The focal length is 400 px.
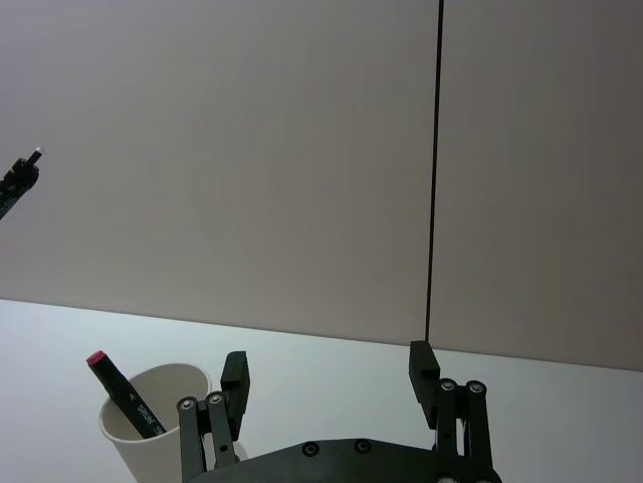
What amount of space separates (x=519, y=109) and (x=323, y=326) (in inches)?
16.22

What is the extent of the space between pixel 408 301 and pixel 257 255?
0.787ft

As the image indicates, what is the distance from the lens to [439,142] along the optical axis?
0.491m

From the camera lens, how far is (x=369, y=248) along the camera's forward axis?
0.568 m

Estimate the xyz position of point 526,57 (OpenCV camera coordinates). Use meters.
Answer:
(0.227, -0.204, 0.435)

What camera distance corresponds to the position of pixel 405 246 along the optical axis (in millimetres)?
554

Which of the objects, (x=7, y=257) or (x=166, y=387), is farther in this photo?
(x=7, y=257)

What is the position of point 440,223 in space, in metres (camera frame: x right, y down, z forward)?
(0.157, -0.024, 0.530)

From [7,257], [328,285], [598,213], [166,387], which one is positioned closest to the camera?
[166,387]

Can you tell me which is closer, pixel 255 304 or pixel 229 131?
pixel 229 131

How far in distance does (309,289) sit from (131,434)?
0.315m

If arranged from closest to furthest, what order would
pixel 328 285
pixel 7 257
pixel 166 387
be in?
pixel 166 387 < pixel 328 285 < pixel 7 257

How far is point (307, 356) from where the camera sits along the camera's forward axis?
0.607 meters

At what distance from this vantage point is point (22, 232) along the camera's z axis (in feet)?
2.322

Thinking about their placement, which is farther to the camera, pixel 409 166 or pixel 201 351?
pixel 201 351

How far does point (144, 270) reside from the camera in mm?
681

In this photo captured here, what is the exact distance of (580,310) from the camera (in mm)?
530

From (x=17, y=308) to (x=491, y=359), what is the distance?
847 millimetres

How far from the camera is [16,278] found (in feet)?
2.489

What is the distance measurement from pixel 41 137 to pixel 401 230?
0.573 meters

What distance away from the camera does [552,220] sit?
0.495 m

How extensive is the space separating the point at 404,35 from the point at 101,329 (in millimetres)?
654

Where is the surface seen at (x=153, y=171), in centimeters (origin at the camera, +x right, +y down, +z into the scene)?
(-26.0, -10.7, 60.1)
